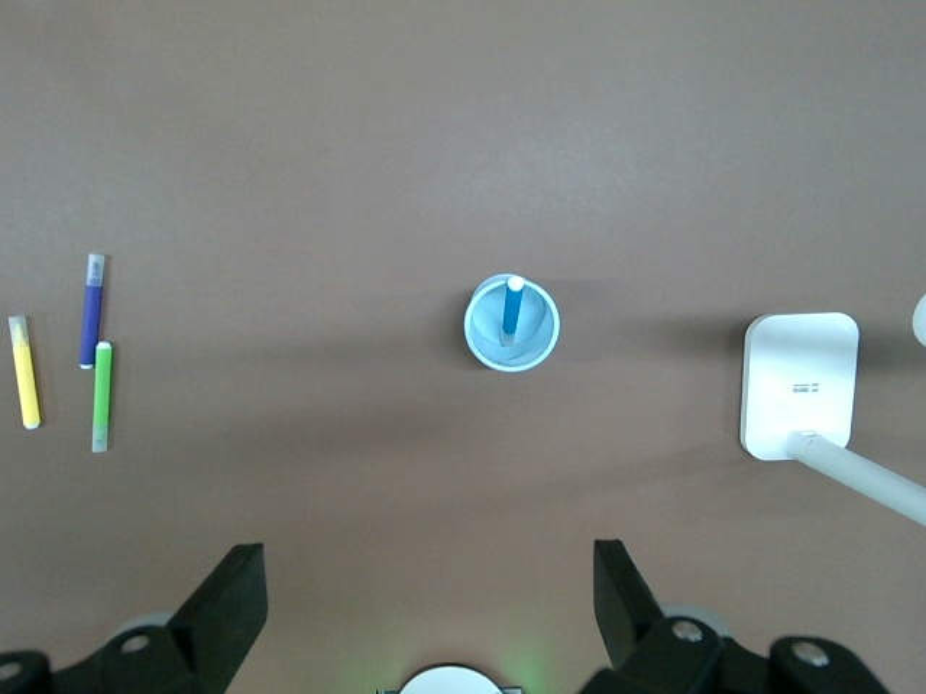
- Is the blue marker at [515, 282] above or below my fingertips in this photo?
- Above.
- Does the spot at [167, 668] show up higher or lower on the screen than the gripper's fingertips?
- Lower.
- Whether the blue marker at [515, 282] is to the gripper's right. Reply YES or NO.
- YES.
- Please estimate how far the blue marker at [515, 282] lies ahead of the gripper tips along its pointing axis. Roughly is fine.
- 36cm.
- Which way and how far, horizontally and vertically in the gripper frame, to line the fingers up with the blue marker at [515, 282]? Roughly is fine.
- Right: 6cm; up: 8cm.
